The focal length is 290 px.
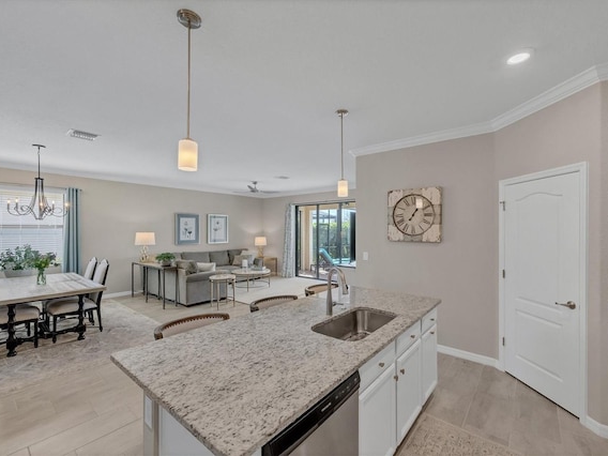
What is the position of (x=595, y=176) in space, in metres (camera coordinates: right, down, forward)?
(2.17, -0.39, 2.04)

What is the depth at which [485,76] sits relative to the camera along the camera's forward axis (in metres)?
2.14

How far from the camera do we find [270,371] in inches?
49.9

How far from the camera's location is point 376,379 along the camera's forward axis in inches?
60.8

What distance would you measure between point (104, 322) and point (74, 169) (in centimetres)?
309

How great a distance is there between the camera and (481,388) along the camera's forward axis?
8.63 feet

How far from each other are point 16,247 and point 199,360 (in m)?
6.13

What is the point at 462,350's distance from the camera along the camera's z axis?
3.23 metres

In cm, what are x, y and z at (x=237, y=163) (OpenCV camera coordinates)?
(-117, -115, 513)

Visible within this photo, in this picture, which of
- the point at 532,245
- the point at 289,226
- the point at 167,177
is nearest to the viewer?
the point at 532,245

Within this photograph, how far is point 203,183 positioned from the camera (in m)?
7.54

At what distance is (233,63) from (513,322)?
3437mm

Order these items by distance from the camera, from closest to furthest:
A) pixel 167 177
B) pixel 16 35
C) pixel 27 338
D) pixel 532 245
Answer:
pixel 16 35 < pixel 532 245 < pixel 27 338 < pixel 167 177

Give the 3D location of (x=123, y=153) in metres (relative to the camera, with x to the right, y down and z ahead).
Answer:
(-2.76, -1.14, 4.52)

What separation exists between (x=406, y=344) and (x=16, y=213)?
22.7 feet

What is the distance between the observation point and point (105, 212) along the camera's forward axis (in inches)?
252

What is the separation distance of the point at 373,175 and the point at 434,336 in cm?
230

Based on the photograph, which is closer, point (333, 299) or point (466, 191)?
point (333, 299)

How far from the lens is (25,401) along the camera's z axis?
8.55 ft

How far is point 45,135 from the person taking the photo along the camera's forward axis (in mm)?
3688

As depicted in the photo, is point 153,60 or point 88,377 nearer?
point 153,60

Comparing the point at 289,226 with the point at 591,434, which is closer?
the point at 591,434

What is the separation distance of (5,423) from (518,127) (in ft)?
16.7
